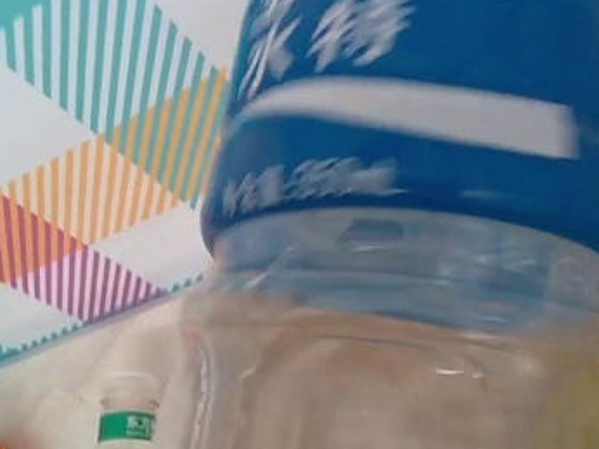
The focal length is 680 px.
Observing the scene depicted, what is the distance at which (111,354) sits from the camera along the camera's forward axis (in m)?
0.550

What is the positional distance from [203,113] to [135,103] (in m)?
0.040

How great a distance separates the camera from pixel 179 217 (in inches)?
19.00

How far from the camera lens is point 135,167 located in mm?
433

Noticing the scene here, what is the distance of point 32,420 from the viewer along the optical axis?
1.833 ft

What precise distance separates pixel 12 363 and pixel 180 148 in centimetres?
31.6

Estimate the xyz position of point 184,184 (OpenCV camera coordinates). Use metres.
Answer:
(-0.077, -0.026, 0.453)

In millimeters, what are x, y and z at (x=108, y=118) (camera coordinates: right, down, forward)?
(-112, -61, 393)

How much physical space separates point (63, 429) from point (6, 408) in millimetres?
78

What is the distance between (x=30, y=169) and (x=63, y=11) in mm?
127

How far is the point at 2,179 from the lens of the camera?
0.425m

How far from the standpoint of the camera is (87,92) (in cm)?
37.4

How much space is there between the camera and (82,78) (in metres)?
0.365

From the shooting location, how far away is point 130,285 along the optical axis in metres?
0.554

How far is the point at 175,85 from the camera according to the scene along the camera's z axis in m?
0.380

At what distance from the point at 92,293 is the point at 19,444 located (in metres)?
0.140

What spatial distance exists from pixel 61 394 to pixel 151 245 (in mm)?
160

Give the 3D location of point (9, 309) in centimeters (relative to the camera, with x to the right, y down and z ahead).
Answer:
(-24.4, 7.2, 56.2)
